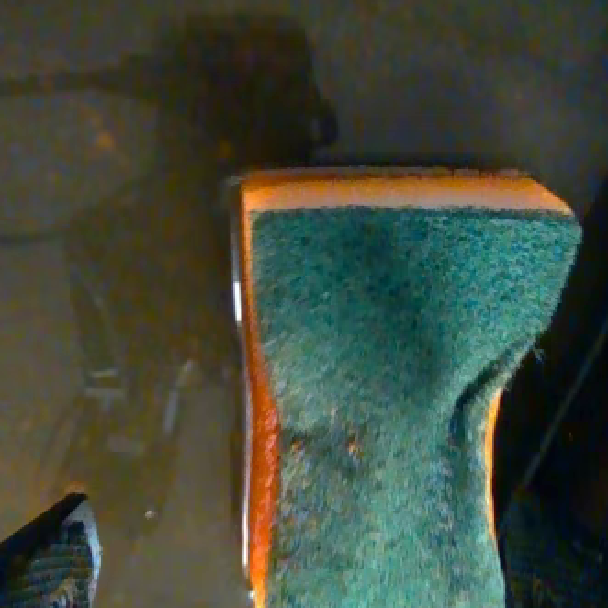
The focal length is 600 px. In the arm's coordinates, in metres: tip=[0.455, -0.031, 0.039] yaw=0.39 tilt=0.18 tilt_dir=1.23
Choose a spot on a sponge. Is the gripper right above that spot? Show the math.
Sponge: pixel (388, 386)
Spot straight below the gripper: (292, 471)
Offset right in the image: about 0.017 m
Offset up in the image: about 0.017 m
Image right, in the arm's axes = (cos(yaw), sin(yaw)) = (cos(0.39), sin(0.39)) = (0.925, 0.380)
Image up, in the arm's axes = (-sin(yaw), cos(yaw)) = (-0.380, 0.925)
Move = offset right * image right + offset up * image up = 0.017 * (0.925, 0.380) + 0.017 * (-0.380, 0.925) = (0.009, 0.022) m
New position = tip + move = (0.455, -0.031) + (0.009, 0.022) = (0.464, -0.009) m
Distance to move = sqrt(0.009^2 + 0.022^2) = 0.024 m
Lined up (within 0.02 m)? 0.024 >= 0.02, so no
